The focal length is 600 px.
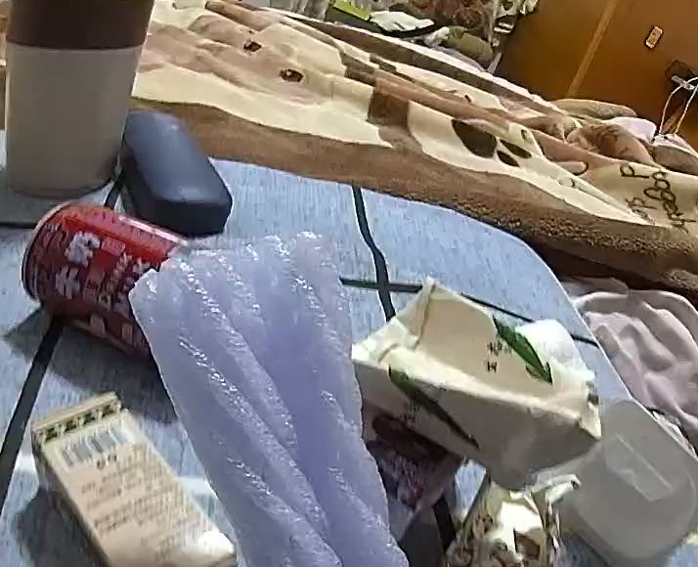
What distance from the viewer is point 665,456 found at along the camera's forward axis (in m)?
0.202

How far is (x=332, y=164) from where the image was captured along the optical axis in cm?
62.1

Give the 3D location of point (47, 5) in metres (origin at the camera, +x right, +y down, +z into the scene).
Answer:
(-0.155, -0.163, 0.275)

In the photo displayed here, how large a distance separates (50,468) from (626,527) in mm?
214

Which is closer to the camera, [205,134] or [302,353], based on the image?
[302,353]

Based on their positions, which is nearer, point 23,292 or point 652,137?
point 23,292

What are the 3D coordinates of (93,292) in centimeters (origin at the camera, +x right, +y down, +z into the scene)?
(-9.7, 0.0, 21.7)

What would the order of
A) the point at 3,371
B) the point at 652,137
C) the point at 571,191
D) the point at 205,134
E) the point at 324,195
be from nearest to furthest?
the point at 3,371 → the point at 324,195 → the point at 205,134 → the point at 571,191 → the point at 652,137

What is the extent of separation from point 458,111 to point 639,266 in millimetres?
481

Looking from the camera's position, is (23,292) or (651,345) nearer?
(23,292)

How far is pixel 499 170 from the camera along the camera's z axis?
0.870 m

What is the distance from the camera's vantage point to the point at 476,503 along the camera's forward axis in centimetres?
19.4

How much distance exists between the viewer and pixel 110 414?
168mm

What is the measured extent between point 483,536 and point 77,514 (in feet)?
0.422

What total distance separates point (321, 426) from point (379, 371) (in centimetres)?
5.9

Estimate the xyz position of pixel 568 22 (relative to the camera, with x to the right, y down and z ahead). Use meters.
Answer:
(0.828, -1.058, 2.080)

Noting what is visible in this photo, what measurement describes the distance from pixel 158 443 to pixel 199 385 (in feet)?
0.359

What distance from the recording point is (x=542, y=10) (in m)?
2.320

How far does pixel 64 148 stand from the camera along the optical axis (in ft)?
1.058

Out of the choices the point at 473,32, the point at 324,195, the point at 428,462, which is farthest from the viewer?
the point at 473,32

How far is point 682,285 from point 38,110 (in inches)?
27.49

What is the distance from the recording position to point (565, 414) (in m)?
0.166

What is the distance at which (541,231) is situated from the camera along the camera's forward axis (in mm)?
596
